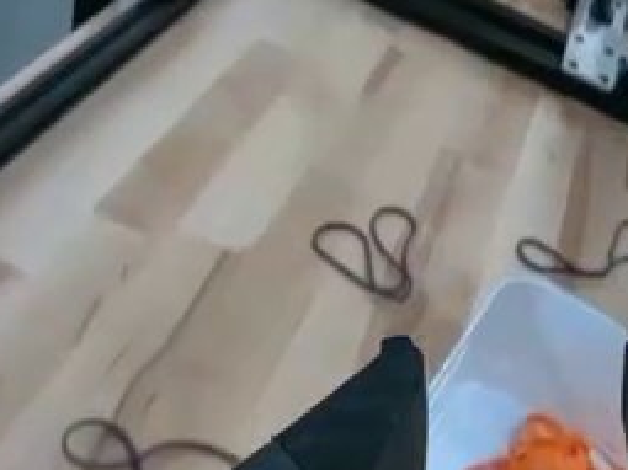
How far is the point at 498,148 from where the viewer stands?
0.601 meters

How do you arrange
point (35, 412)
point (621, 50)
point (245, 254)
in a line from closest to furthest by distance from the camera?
point (35, 412)
point (245, 254)
point (621, 50)

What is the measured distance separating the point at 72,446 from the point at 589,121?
1.594 feet

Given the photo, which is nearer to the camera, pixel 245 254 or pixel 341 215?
pixel 245 254

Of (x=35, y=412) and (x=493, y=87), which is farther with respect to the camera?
(x=493, y=87)

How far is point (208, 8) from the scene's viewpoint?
0.629 meters

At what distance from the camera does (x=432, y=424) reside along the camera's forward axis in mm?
410

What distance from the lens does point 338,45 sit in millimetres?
641

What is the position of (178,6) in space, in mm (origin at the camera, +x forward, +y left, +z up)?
(604, 95, 167)

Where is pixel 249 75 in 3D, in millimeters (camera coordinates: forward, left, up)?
(586, 43, 114)

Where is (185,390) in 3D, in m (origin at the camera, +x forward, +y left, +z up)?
(0.400, 0.059, -0.075)

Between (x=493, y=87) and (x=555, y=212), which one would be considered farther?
(x=493, y=87)

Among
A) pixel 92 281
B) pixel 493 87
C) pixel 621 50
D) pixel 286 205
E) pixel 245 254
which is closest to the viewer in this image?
pixel 92 281

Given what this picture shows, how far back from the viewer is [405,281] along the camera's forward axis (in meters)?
0.481

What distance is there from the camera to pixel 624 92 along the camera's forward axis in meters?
0.665

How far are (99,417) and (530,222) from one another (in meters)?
0.312

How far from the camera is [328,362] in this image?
1.409 feet

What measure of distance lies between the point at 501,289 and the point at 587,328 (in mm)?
51

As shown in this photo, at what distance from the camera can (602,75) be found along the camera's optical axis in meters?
0.677

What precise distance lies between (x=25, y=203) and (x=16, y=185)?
0.013m

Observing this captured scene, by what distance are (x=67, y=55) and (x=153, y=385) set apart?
0.238 metres

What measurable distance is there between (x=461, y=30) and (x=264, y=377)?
0.401 meters

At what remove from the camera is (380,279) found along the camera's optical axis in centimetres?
47.9
